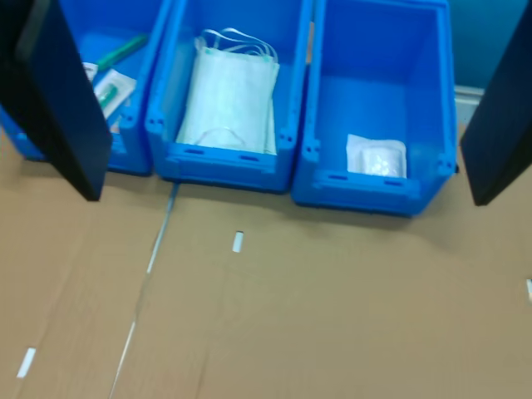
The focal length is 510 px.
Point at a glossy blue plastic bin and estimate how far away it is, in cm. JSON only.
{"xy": [381, 82], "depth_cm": 69.5}
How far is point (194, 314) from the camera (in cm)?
49.8
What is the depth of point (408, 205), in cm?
56.1
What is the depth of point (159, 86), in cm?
51.7
